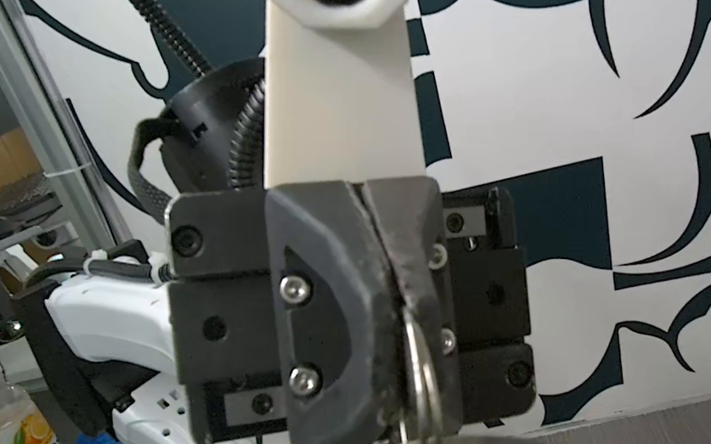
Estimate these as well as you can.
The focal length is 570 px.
Prompt: What's the camera depth reading for the spot at (175,342)?
[1] 11.0 centimetres
[2] 16.4 centimetres
Response: [2]

Prompt: Let me know whether the spot at (292,345) is farther from the camera than 33 centimetres.
[1] No
[2] Yes
Response: [1]

Prompt: Is the spot at (223,160) less than 50 centimetres out from the lens?
[1] No
[2] Yes
Response: [2]

Prompt: Need depth of the spot at (652,271) from the camera.
[1] 63.9 centimetres
[2] 89.9 centimetres
Response: [1]

Prompt: If I'm looking through this camera, how far away is the spot at (567,219)?
[1] 39.2 centimetres
[2] 63.4 centimetres
Response: [2]

Prompt: camera to the spot at (680,99) distance pls
[1] 57.0 centimetres
[2] 268.7 centimetres
[3] 123.7 centimetres
[4] 26.2 centimetres
Response: [1]

Prompt: How far is the spot at (223,160) located from the spot at (567,219)?
[1] 48.7 centimetres
[2] 87.9 centimetres
[3] 26.9 centimetres
Response: [1]

